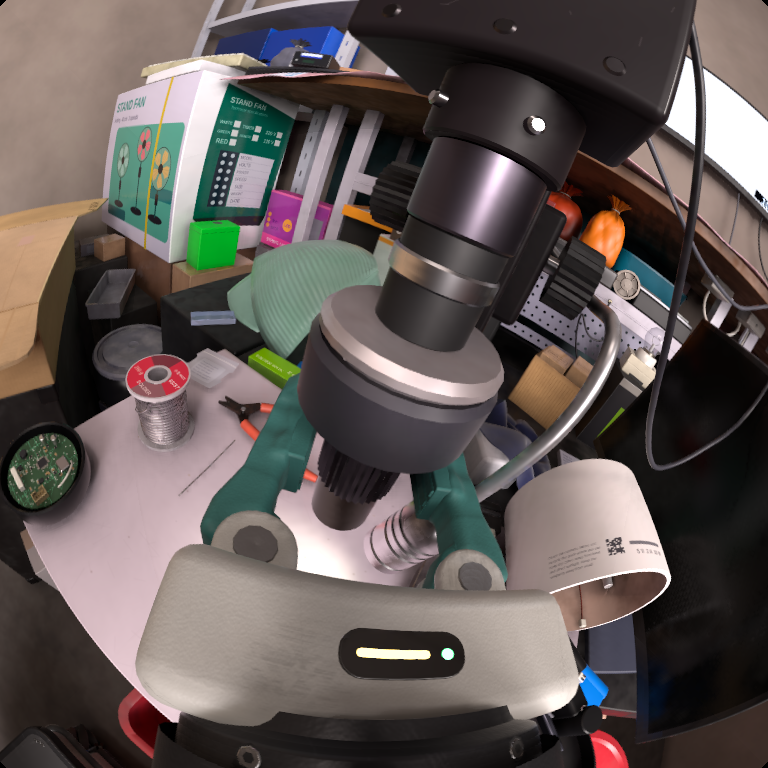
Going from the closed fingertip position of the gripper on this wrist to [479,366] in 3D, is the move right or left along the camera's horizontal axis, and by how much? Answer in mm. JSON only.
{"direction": "right", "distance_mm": 29}

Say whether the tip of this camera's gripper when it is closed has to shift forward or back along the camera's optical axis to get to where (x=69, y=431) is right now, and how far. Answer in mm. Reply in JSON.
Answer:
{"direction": "forward", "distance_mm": 39}

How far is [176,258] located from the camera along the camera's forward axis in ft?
1.92

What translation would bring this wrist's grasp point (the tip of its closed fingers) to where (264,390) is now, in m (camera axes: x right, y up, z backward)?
(-0.111, 0.005, -0.180)

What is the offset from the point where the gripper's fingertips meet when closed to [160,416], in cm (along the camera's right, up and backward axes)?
(-15.3, -1.1, -7.1)

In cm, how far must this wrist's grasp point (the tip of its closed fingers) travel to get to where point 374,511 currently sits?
14.5

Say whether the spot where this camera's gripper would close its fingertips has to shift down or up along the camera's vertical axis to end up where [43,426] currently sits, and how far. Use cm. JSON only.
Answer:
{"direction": "down", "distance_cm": 2.1}

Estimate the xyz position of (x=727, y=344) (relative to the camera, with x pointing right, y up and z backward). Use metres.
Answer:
(0.363, 0.042, -0.203)

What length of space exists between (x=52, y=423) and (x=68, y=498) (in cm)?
7.2

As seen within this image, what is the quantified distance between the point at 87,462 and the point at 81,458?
0.062ft

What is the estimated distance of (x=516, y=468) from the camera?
0.333 feet

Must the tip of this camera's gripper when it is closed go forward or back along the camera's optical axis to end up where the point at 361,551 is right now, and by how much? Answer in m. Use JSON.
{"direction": "forward", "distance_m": 0.085}

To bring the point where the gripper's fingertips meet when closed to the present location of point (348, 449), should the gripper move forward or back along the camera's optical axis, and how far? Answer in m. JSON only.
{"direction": "back", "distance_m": 0.049}

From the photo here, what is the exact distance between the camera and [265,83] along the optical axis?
0.40m

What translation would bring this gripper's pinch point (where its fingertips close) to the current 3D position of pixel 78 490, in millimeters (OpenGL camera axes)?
(-197, -59, -17)

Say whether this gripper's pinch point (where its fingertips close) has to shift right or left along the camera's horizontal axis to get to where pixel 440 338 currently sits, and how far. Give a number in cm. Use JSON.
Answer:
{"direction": "right", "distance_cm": 1.8}

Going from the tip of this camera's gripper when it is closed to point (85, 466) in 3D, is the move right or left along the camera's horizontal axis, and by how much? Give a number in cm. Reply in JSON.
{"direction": "left", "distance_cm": 20.0}

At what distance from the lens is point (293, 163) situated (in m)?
0.91

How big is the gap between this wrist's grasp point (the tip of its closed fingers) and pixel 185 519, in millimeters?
160

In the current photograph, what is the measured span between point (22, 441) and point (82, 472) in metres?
0.08
